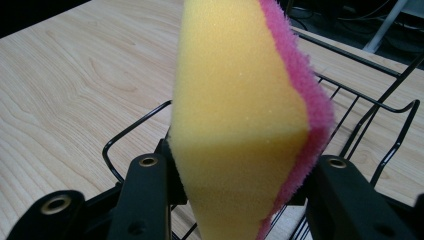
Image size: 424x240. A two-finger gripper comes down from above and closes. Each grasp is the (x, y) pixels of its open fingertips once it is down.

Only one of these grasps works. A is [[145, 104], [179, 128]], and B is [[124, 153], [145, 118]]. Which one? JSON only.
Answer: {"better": "A", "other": "too_narrow"}

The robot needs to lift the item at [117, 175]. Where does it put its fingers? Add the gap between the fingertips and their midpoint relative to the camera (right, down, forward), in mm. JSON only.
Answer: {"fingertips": [[118, 128], [153, 143]], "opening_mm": 41, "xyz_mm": [-73, 15, 209]}

